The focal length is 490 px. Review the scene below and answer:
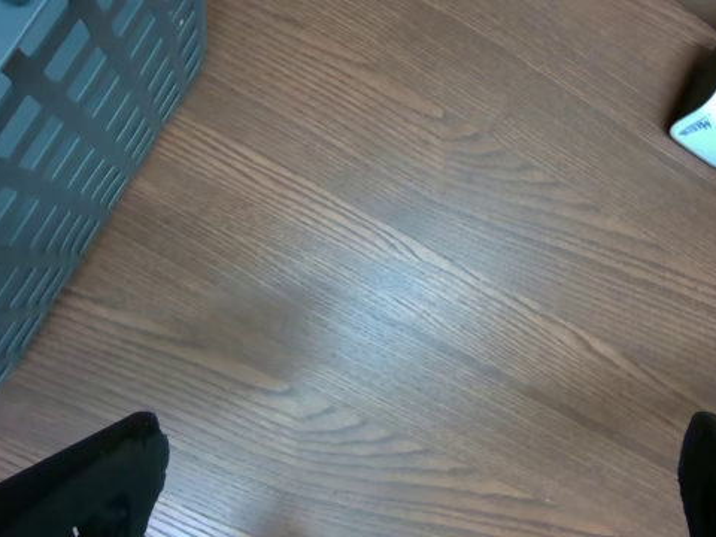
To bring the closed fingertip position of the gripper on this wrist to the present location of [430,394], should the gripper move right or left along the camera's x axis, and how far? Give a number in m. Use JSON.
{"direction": "right", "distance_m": 0.058}

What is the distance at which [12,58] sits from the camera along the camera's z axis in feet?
0.568

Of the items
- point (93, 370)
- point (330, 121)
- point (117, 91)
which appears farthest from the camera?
point (330, 121)

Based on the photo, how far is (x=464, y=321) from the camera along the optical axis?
1.443 feet

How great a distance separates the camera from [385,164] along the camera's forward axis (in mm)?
436

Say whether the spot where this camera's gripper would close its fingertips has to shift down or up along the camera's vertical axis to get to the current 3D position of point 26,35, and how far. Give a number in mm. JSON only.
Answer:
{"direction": "up", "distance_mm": 113}

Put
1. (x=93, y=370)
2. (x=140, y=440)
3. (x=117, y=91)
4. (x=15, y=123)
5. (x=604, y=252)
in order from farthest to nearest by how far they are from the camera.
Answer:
1. (x=604, y=252)
2. (x=93, y=370)
3. (x=117, y=91)
4. (x=15, y=123)
5. (x=140, y=440)

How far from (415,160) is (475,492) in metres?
0.309

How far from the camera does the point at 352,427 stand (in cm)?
42.0

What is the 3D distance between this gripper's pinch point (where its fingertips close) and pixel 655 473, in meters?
0.049

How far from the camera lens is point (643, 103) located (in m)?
0.481

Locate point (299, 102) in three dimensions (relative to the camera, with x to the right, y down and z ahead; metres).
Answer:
(-0.050, -0.144, 0.427)

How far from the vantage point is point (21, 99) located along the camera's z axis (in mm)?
190

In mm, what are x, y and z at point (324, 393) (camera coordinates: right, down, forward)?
(-28, 106, 418)

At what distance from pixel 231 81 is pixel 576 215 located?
0.341 m

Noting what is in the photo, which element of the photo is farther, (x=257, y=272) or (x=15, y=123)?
(x=257, y=272)

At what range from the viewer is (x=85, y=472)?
7.7 cm

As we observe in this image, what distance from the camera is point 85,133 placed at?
0.833ft

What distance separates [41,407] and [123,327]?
0.268 ft

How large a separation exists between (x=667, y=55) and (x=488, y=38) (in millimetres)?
207

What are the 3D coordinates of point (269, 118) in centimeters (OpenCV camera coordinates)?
(-7.5, -12.8, 42.2)

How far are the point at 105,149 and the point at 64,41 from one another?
0.099 m

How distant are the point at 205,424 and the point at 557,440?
12.58 inches

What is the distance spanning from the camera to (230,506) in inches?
15.84

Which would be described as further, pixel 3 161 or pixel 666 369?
pixel 666 369

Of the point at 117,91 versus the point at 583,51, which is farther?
the point at 583,51

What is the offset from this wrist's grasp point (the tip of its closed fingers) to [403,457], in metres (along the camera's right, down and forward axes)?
(0.033, 0.133, 0.330)
